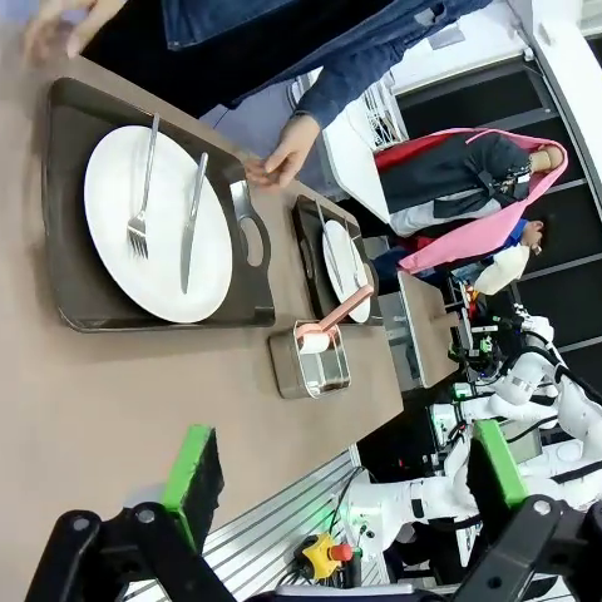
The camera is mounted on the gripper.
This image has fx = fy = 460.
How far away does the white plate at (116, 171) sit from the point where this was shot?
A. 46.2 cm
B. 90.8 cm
A. 46.2 cm
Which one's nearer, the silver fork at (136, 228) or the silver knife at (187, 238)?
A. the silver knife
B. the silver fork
B. the silver fork
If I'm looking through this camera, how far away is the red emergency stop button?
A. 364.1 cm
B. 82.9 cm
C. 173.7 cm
B. 82.9 cm
